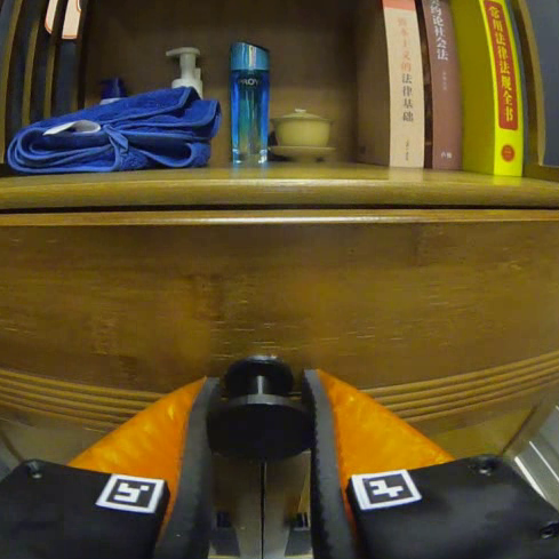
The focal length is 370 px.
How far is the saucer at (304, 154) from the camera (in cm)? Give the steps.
Physical span ~ 7.0 cm
Edge pixels: (272, 153), (328, 153)
Span in pixels = 328 - 272 = 56 px
Distance from the camera = focal length * physical span / span in pixels = 370 * 7.0 / 56 = 46.2 cm
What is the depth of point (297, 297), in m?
0.148
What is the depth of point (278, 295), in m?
0.148
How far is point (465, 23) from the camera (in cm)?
29.8
